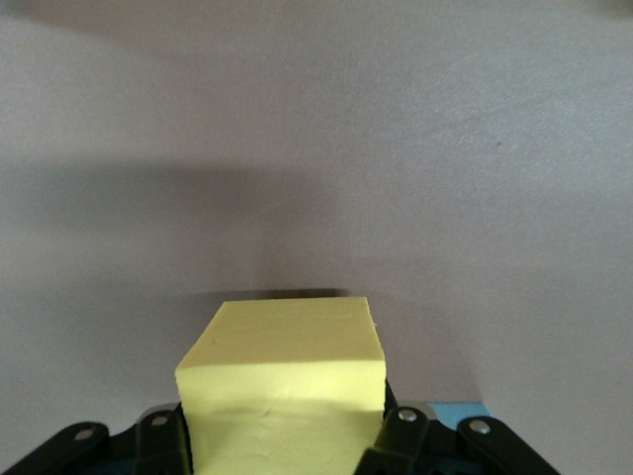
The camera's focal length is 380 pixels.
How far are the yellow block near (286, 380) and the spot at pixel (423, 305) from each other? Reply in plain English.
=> Straight-line distance, the yellow block near (286, 380) to the spot at pixel (423, 305): 98 mm.
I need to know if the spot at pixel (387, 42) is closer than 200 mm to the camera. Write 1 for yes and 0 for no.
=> 1
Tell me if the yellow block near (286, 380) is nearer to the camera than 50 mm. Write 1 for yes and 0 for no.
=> 0
